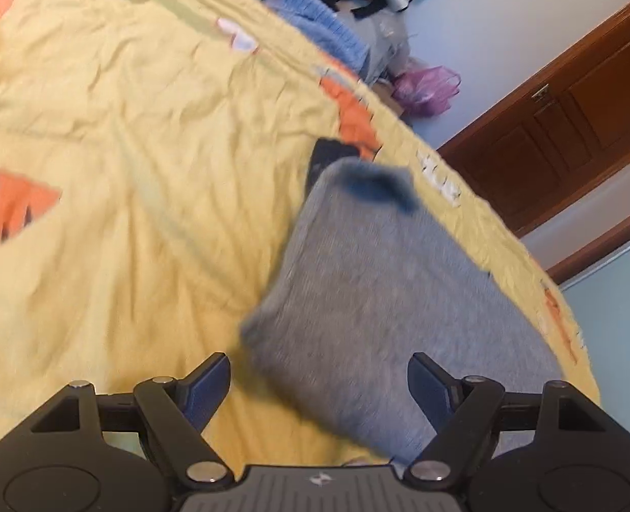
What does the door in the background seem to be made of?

It seems to be made of wood.

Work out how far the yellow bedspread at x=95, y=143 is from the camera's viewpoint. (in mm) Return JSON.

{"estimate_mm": 167}

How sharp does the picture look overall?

Soft and slightly blurry

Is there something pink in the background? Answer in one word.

Yes

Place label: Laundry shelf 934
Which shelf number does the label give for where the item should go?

The label says it should go on laundry shelf 934.

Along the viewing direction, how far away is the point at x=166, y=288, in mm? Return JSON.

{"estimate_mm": 160}

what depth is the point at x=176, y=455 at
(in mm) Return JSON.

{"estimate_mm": 63}

